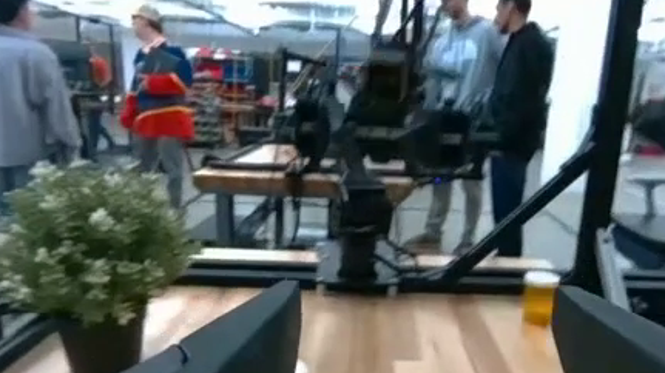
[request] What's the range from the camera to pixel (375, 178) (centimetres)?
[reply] 74 cm, roughly.
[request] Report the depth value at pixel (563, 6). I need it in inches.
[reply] Estimated at 136 in.
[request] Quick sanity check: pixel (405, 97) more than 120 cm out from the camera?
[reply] No
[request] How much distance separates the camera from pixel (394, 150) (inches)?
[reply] Roughly 21 in from the viewpoint.
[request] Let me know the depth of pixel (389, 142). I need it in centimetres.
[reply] 53 cm, roughly.
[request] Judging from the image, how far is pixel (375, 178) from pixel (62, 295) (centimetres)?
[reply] About 43 cm apart.
